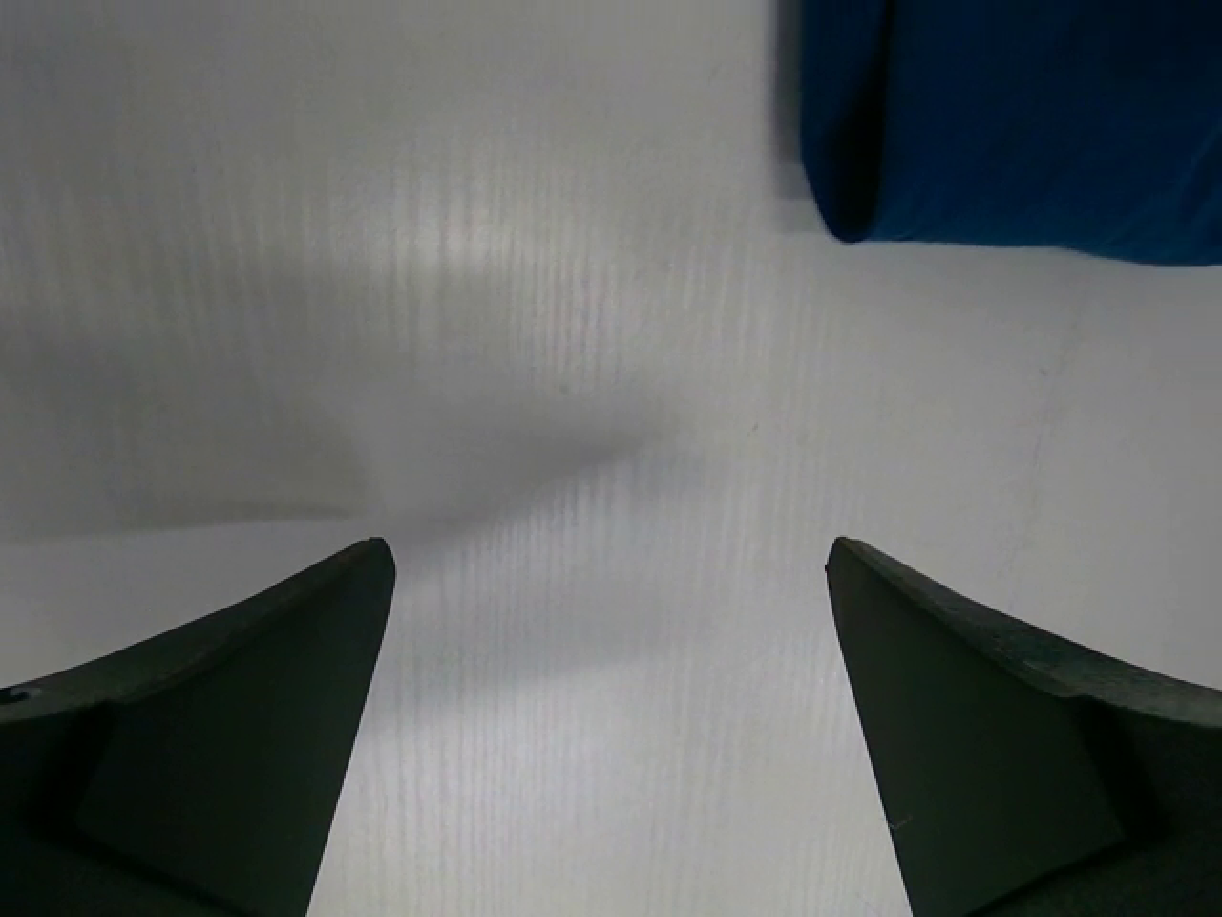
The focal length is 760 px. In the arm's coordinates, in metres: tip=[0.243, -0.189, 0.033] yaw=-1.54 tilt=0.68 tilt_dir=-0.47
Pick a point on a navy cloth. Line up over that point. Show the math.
Navy cloth: at (986, 123)
Where the gripper would land: (544, 499)
Error right in the picture ≈ 0.093 m
Error up in the picture ≈ 0.084 m
Picture right, in the arm's axes = (cos(yaw), sin(yaw)) = (cos(-1.54), sin(-1.54)) = (0.031, -1.000)
Picture up, in the arm's axes = (-sin(yaw), cos(yaw)) = (1.000, 0.031)
Move = error right * picture right + error up * picture up = 0.093 * (0.031, -1.000) + 0.084 * (1.000, 0.031) = (0.087, -0.090) m
Target = tip + move = (0.243, -0.189) + (0.087, -0.090) = (0.330, -0.279) m
Length of the move = sqrt(0.087^2 + (-0.090)^2) = 0.125 m
Lined up already (within 0.02 m)? 0.125 >= 0.02, so no
